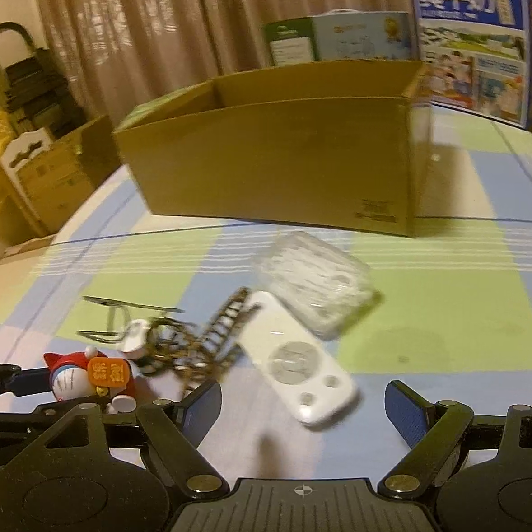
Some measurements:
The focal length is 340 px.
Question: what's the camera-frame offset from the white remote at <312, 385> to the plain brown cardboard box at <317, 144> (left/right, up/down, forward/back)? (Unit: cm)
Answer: 0.6 centimetres right, then 17.8 centimetres up, then 6.1 centimetres forward

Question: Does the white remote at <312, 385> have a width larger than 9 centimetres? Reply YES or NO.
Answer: NO

